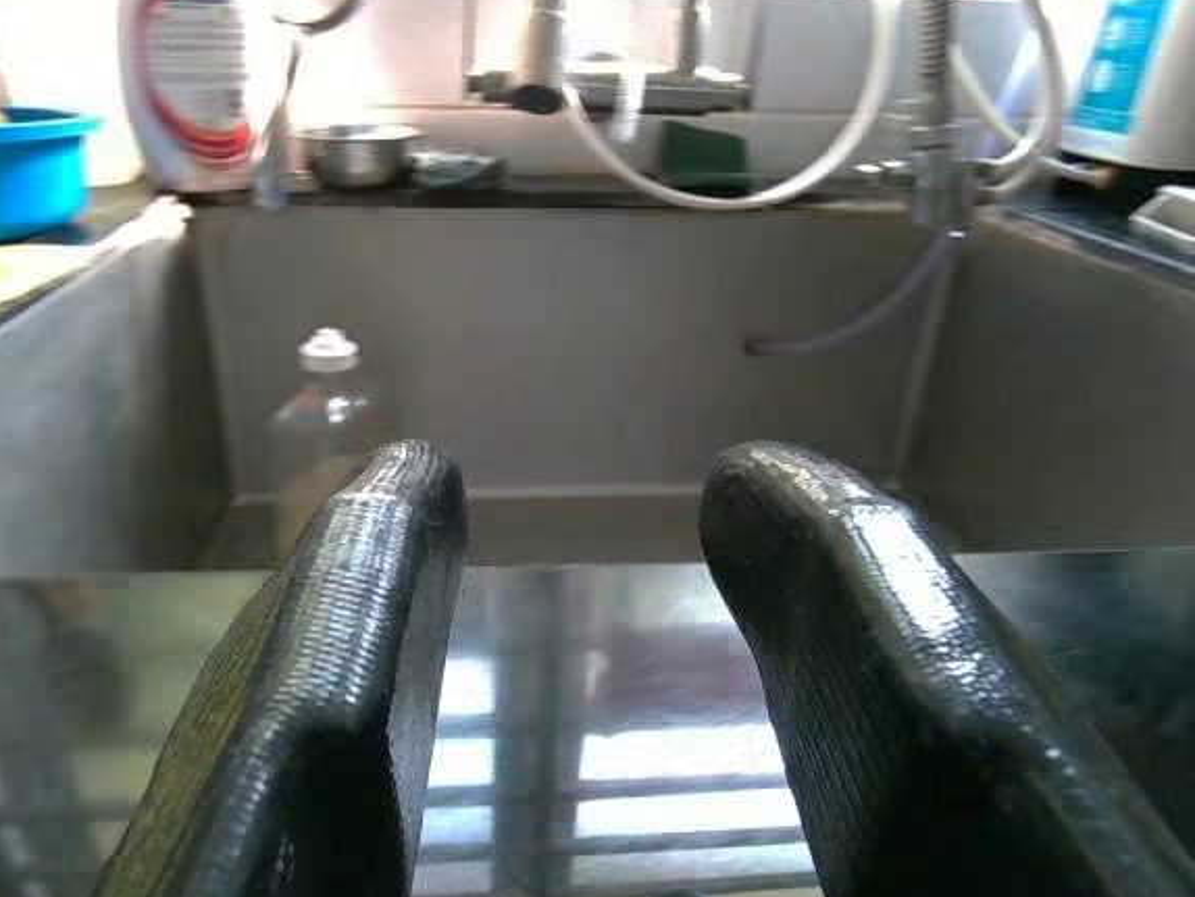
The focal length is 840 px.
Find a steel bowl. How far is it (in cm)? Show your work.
Position in the image: (354, 157)
Endpoints: (307, 157), (409, 157)
Span in the image = 409 - 307 = 102 px
Actual span ~ 6.5 cm
Depth = focal length * actual span / span in the image = 840 * 6.5 / 102 = 53.5 cm
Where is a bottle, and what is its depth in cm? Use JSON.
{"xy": [327, 431], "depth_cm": 47.9}
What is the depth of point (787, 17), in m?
0.57
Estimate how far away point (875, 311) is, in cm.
59.9
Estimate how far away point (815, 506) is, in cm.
7.6
